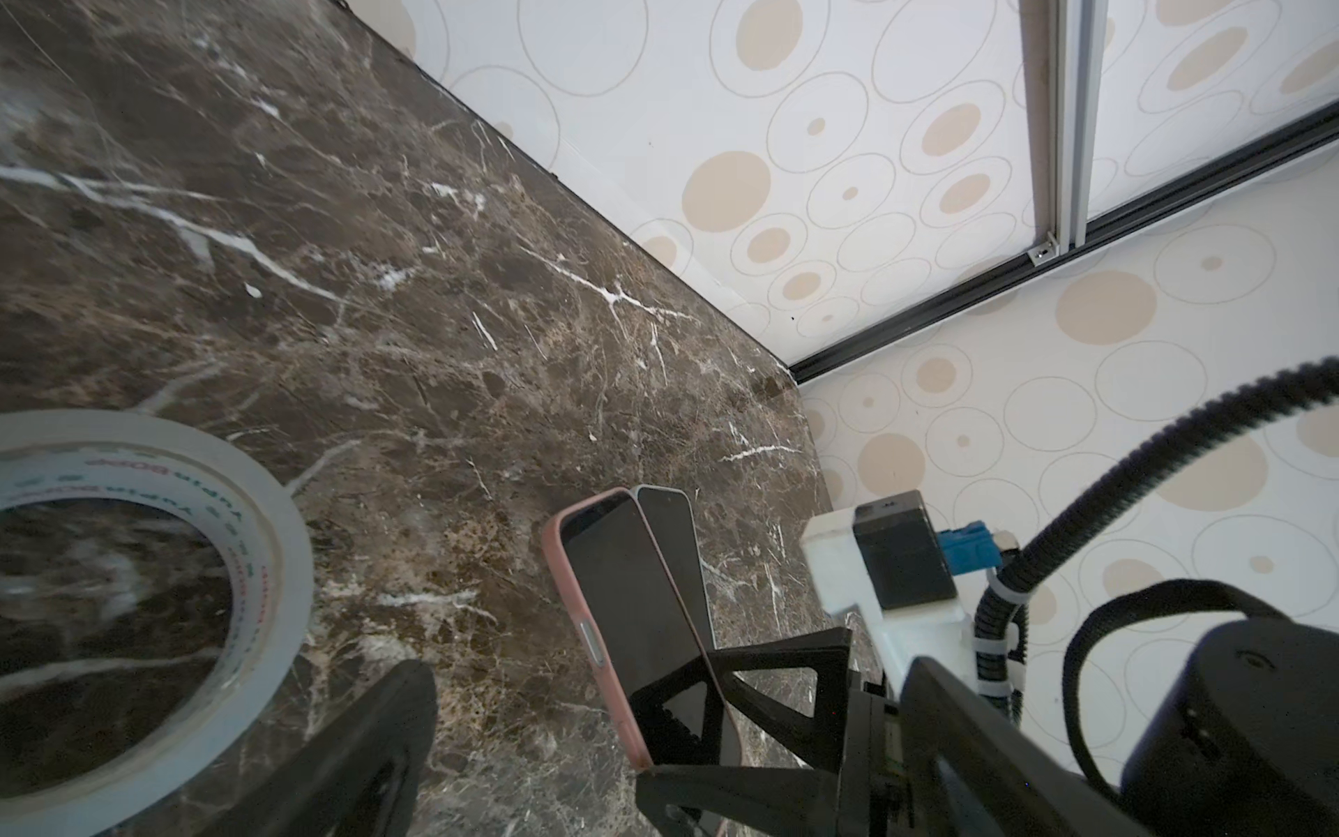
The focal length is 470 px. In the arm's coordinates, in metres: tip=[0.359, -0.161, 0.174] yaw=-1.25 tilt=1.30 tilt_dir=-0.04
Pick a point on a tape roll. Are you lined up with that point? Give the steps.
Tape roll: pixel (183, 483)
Going straight down, the gripper lands at: (324, 736)
Error right in the picture ≈ -0.076 m
Error up in the picture ≈ 0.056 m
Picture right, in the arm's axes = (cos(yaw), sin(yaw)) = (cos(-1.25), sin(-1.25)) = (0.315, -0.949)
Picture up, in the arm's axes = (-sin(yaw), cos(yaw)) = (0.949, 0.315)
Move = error right × picture right + error up × picture up = -0.076 × (0.315, -0.949) + 0.056 × (0.949, 0.315) = (0.029, 0.090) m
New position = tip + move = (0.359, -0.161) + (0.029, 0.090) = (0.388, -0.071) m
Distance to move = √(0.029² + 0.090²) = 0.095 m
Lined up (within 0.02 m)? 0.095 ≥ 0.02, so no
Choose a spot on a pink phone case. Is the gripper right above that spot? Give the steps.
Pink phone case: pixel (607, 678)
Going straight down, the gripper lands at: (324, 736)
Error right in the picture ≈ 0.070 m
Error up in the picture ≈ 0.020 m
Picture right, in the arm's axes = (cos(yaw), sin(yaw)) = (cos(-1.25), sin(-1.25)) = (0.315, -0.949)
Picture up, in the arm's axes = (-sin(yaw), cos(yaw)) = (0.949, 0.315)
Move = error right × picture right + error up × picture up = 0.070 × (0.315, -0.949) + 0.020 × (0.949, 0.315) = (0.041, -0.060) m
New position = tip + move = (0.359, -0.161) + (0.041, -0.060) = (0.400, -0.221) m
Distance to move = √(0.041² + (-0.060)²) = 0.073 m
Lined up (within 0.02 m)? 0.073 ≥ 0.02, so no
